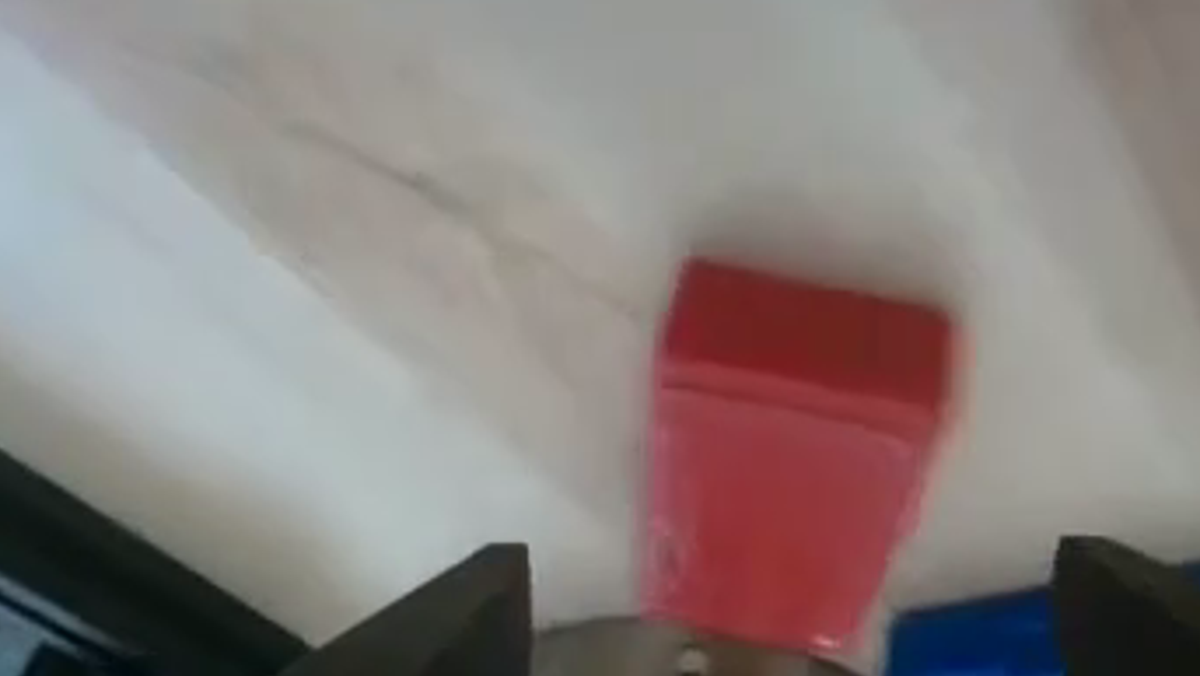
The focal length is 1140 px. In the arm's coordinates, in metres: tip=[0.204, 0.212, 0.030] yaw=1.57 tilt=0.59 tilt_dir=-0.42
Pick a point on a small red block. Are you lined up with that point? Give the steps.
Small red block: pixel (792, 467)
Where the gripper would land: (881, 292)
Error right in the picture ≈ -0.007 m
Error up in the picture ≈ -0.020 m
Picture right, in the arm's axes = (cos(yaw), sin(yaw)) = (cos(1.57), sin(1.57)) = (0.001, 1.000)
Picture up, in the arm's axes = (-sin(yaw), cos(yaw)) = (-1.000, 0.001)
Move = error right × picture right + error up × picture up = -0.007 × (0.001, 1.000) + (-0.020) × (-1.000, 0.001) = (0.020, -0.007) m
Goal = tip + move = (0.204, 0.212) + (0.020, -0.007) = (0.224, 0.205) m
Distance to move = √(0.020² + (-0.007)²) = 0.021 m
Lined up (within 0.02 m)? 0.021 ≥ 0.02, so no
